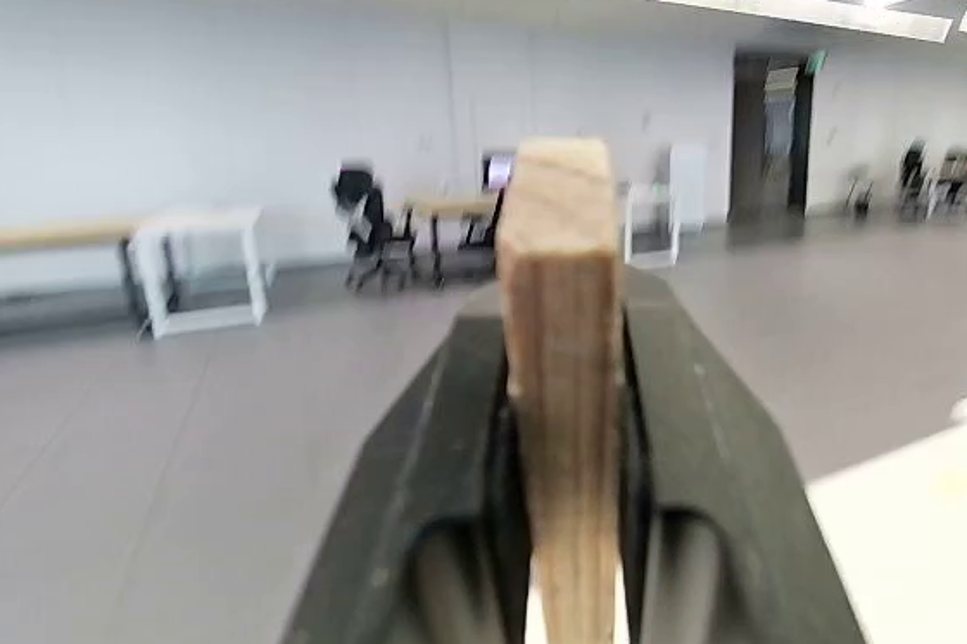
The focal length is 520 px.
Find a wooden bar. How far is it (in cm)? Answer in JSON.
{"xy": [556, 444], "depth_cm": 6.9}
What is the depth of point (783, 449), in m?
0.061
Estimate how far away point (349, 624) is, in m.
0.045
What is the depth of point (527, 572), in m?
0.076
